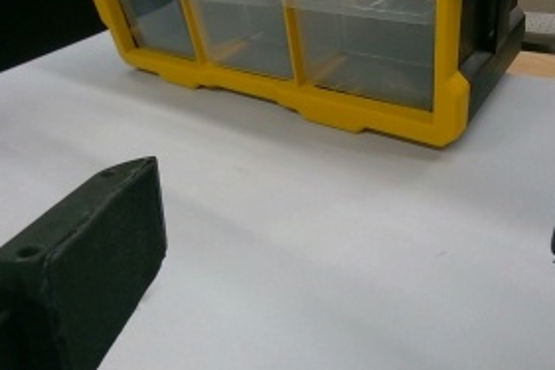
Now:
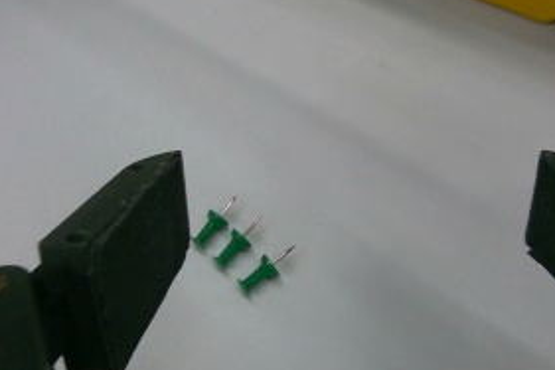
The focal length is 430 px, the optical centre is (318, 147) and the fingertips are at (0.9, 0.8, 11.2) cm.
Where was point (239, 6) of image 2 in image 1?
[156, 144]
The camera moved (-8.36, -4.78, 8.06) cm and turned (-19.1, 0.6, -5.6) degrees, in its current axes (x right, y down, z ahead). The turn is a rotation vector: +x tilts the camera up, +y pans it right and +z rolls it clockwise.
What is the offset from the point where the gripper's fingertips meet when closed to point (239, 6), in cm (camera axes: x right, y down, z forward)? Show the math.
Same point in image 1: (156, 144)
Lens distortion: small
With the camera's turn undone = (156, 144) rotated by (19.1, -0.6, 5.6) degrees = (148, -23)
Disparity in x = 148 - 239 = -91 px
Pixels from centre = 148 - 318 = -170 px
Depth = (focal length * move right - pixels from centre * move ahead) / disparity = (430 * (-8.36) - (-170) * 8.06) / (-91) = (-3594.8 - (-1370.2)) / (-91) = -2224.6 / (-91) = 24.4 cm
Right of the camera = (x - centre x) * depth / focal length = (239 - 318) * 24.4 / 430 = -4.5 cm
Down from the camera = (y - centre y) * depth / focal length = (6 - 147) * 24.4 / 430 = -8.0 cm
From the fingertips = (right, down, depth) - fingertips = (-4.5, -8.0, 24.4) - (0.9, 0.8, 11.2) = (-5.4, -8.8, 13.2) cm
Would the fingertips close on that exact spot? no
